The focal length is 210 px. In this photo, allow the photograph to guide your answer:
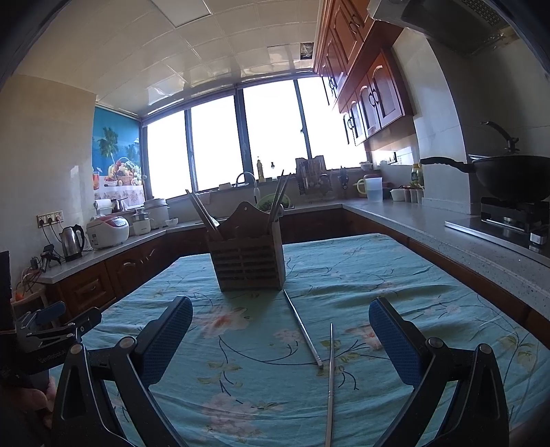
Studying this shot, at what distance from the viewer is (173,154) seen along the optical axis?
2189 mm

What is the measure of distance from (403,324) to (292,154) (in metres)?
2.222

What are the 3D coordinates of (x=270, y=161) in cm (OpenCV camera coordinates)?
(-9.7, -77.1, 211.7)

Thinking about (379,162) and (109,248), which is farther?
(379,162)

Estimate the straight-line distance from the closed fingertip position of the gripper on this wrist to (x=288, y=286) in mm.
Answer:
317

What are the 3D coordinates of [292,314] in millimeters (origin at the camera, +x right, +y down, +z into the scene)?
(22, 127, 328)

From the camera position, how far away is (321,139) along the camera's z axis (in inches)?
80.78

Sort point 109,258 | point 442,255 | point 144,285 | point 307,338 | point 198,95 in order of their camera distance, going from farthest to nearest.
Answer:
point 198,95, point 109,258, point 144,285, point 442,255, point 307,338

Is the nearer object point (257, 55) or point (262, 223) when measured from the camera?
point (262, 223)

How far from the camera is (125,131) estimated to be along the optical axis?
5.829ft

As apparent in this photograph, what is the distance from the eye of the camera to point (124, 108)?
1.669m

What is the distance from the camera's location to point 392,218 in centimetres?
68.6

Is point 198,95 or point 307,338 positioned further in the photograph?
point 198,95

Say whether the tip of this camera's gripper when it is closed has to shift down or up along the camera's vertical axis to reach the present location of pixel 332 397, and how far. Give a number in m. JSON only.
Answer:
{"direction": "down", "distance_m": 0.120}

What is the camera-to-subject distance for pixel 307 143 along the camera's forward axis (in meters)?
2.068

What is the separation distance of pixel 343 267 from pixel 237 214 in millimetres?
277

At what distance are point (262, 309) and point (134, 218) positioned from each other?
1.714 m

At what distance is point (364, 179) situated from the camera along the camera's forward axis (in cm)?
129.8

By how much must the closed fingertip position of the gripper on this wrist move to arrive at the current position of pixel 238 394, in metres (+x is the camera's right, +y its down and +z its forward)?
(-0.045, 0.133, 0.048)

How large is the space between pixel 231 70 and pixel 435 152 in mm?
2019

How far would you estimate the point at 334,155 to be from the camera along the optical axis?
81.33 inches

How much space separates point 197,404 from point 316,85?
261.9 cm

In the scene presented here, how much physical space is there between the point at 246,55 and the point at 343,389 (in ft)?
7.334

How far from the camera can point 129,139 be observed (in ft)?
6.129

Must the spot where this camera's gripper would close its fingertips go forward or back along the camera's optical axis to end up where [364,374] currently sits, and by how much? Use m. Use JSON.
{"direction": "forward", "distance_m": 0.048}

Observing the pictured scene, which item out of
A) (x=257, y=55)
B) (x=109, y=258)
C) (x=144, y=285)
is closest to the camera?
(x=144, y=285)

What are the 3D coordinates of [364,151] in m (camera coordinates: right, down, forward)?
(0.913, -0.911, 2.022)
